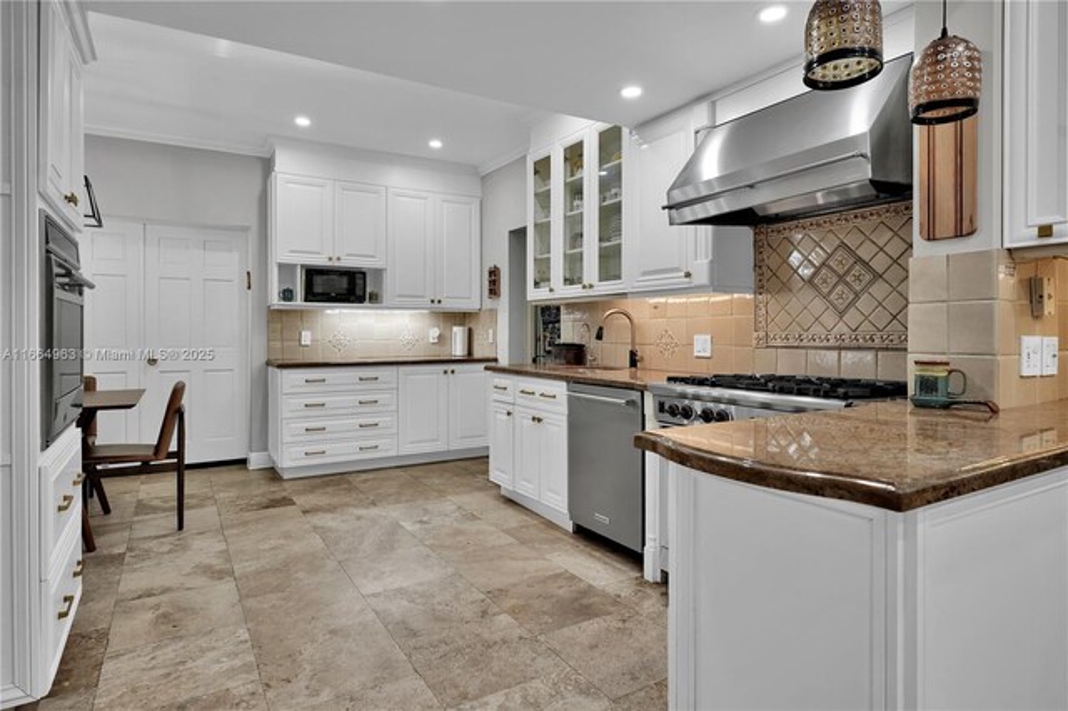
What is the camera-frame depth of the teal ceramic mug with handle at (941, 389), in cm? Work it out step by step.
Edge pixels: (909, 399), (999, 407)
Actual size across the line of sight ≈ 27.0 cm
Size in the image = √((999 − 909)² + (407 − 399)²) = 90 px
Focal length ≈ 630 px
Distance from the camera = focal length × actual size / size in the image = 630 × 27.0 / 90 = 189.0 cm
